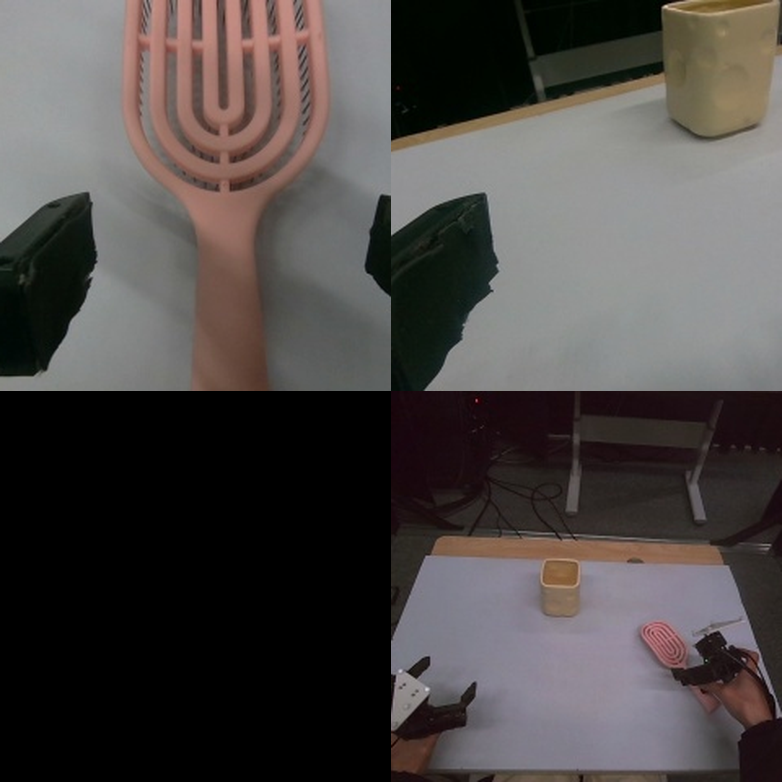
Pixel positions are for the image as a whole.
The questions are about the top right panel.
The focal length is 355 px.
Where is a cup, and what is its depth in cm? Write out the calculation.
Location: (720, 65)
Edge pixels: (664, 68), (773, 68)
Size in the image = 773 - 664 = 109 px
Physical size ~ 9.9 cm
Depth = focal length * physical size / size in the image = 355 * 9.9 / 109 = 32.2 cm
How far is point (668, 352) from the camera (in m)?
0.172
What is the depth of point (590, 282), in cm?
21.2
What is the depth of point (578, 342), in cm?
18.0
